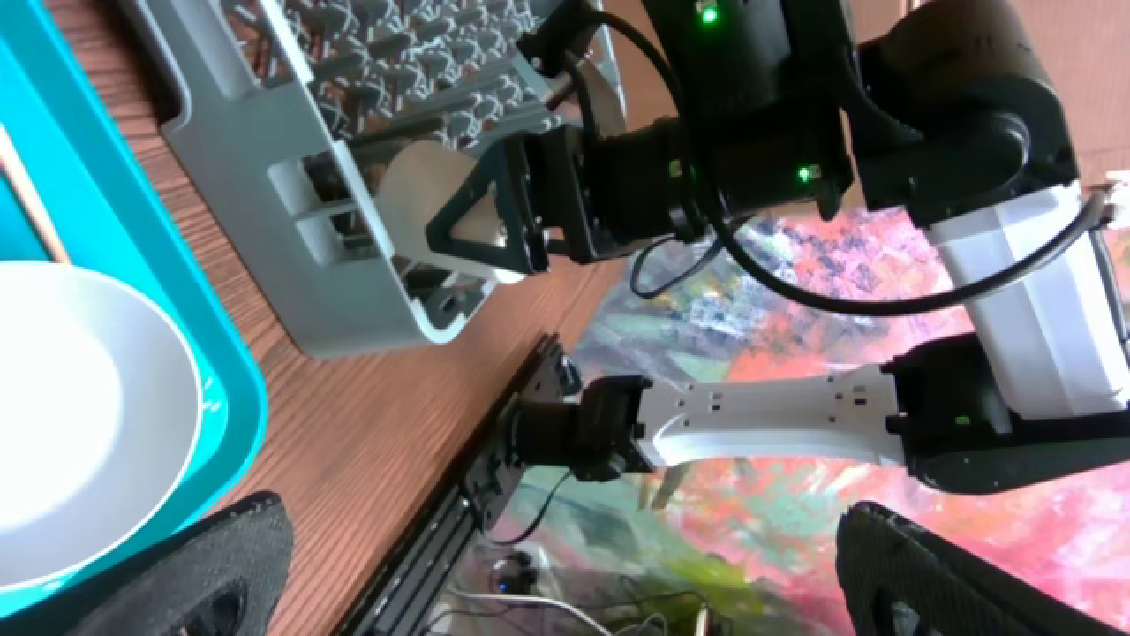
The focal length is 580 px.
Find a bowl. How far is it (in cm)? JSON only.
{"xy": [99, 378], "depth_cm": 26.6}
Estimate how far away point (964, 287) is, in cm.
26.6
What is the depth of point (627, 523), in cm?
136.2
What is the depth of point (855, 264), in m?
1.001
